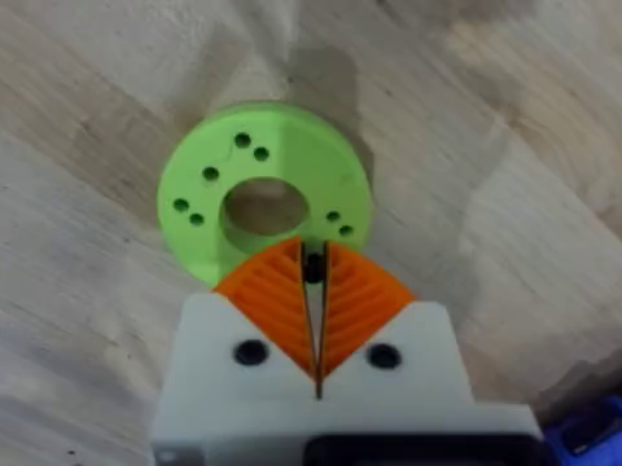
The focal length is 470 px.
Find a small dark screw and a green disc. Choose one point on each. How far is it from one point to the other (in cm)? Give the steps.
Small dark screw: at (250, 350), depth ≈ 14.1 cm
Green disc: at (264, 140), depth ≈ 17.8 cm
Difference across the image ≈ 6.9 cm
Depth difference = 17.8 - 14.1 = 3.7 cm
Straight-line distance = sqrt(difference across the image^2 + depth difference^2) = sqrt(6.9^2 + 3.7^2) = 7.8 cm
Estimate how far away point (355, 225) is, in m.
0.196
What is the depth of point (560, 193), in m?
0.214
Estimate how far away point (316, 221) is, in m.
0.196
